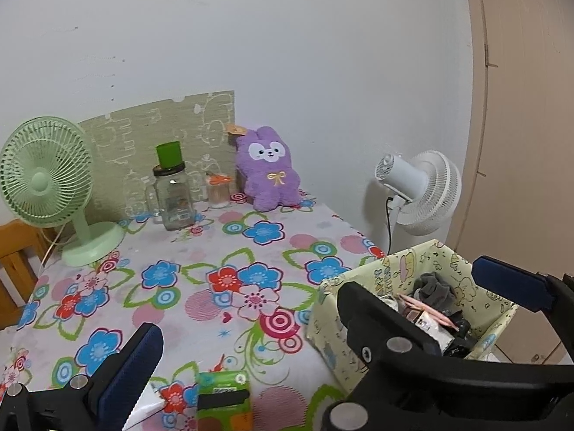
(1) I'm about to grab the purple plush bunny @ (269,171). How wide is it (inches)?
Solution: around 5.0 in
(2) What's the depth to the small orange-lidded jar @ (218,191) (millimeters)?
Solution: around 633 mm
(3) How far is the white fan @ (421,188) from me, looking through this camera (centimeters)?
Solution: around 72.3 cm
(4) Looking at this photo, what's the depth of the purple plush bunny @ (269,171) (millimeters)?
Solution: around 607 mm
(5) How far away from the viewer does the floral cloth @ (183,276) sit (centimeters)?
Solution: around 43.8 cm
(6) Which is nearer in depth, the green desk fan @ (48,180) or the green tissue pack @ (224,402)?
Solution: the green tissue pack
